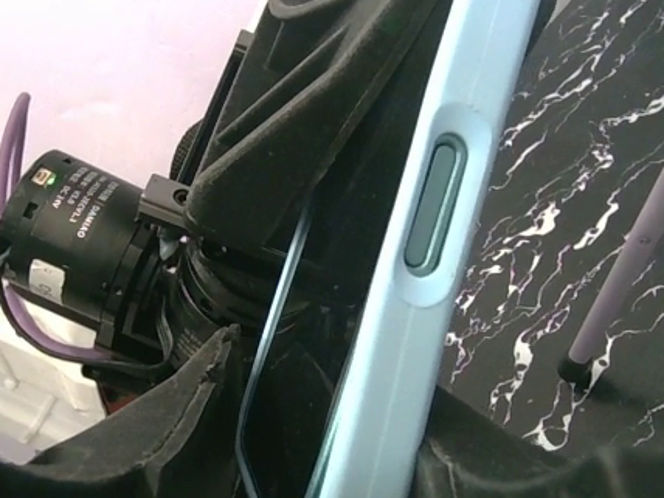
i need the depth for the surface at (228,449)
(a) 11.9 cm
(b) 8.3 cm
(a)
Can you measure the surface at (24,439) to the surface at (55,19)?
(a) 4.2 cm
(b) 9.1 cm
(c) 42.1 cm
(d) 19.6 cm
(c)
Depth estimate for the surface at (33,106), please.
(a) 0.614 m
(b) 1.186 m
(a)
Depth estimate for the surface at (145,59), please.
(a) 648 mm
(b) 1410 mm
(a)
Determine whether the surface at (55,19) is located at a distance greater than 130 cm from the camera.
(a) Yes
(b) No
(b)
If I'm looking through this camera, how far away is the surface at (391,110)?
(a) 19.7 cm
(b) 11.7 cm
(b)
